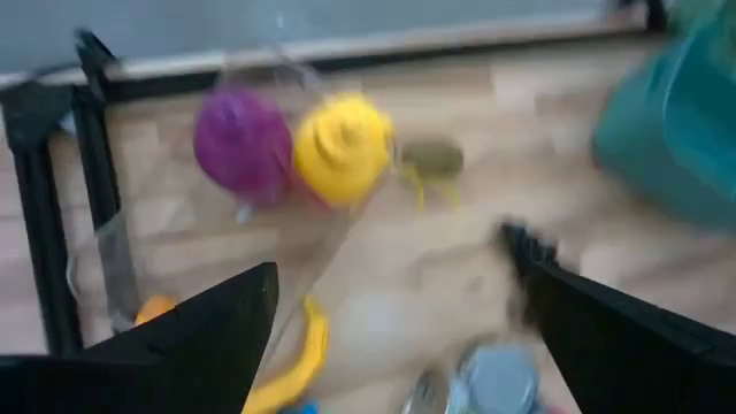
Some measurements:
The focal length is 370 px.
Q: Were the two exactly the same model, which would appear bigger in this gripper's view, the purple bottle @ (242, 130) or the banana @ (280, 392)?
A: The purple bottle
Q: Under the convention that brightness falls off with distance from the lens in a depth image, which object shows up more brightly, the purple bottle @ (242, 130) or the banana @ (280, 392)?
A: The purple bottle
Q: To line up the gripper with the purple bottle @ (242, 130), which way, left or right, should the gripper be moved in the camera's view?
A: Left
